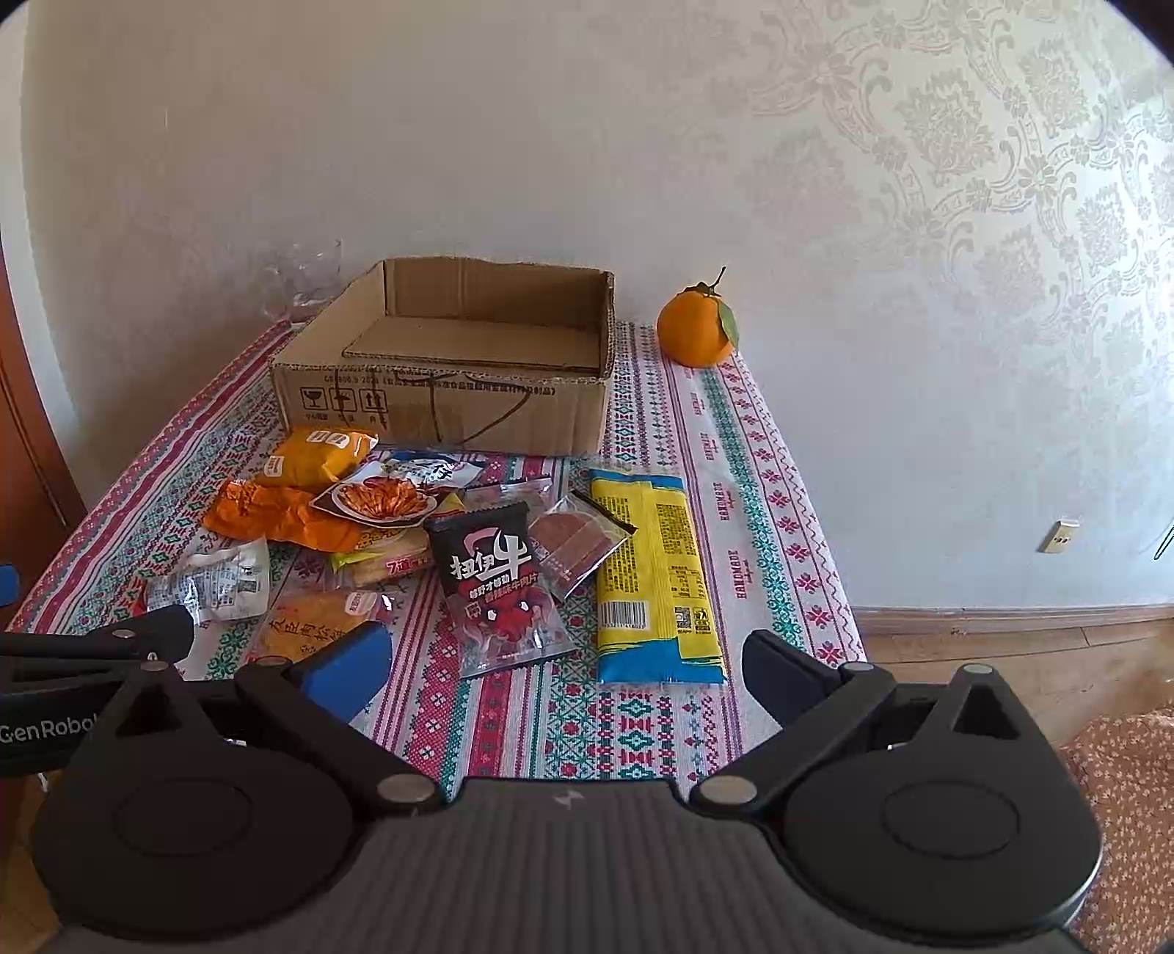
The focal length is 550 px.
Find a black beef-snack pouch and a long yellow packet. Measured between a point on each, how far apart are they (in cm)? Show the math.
Black beef-snack pouch: pixel (499, 604), depth ≈ 26.7 cm
Long yellow packet: pixel (658, 634), depth ≈ 27.6 cm
Offset in the image plane ≈ 8.3 cm
Depth offset = 27.6 − 26.7 = 0.9 cm
Distance = √(offset in the image plane² + depth offset²) = √(8.3² + 0.9²) = 8.3 cm
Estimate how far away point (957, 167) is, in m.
0.443
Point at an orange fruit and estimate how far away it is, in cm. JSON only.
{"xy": [695, 326], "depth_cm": 52.1}
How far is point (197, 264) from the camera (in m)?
0.562
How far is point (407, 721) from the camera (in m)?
0.235
